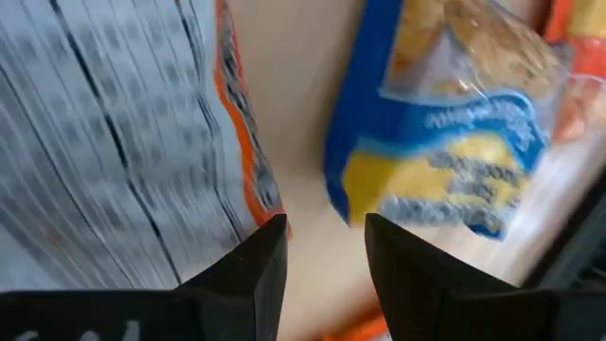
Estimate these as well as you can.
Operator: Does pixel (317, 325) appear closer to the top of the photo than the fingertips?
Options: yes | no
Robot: no
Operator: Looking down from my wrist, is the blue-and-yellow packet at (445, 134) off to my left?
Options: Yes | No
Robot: No
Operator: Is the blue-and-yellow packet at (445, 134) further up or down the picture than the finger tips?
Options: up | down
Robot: up
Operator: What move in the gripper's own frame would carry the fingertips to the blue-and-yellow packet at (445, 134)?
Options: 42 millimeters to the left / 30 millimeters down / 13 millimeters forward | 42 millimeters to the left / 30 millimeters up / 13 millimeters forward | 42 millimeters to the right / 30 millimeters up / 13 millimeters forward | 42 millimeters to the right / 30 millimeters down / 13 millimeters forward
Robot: 42 millimeters to the right / 30 millimeters up / 13 millimeters forward
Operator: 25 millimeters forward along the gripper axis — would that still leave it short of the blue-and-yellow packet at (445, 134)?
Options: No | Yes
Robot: No
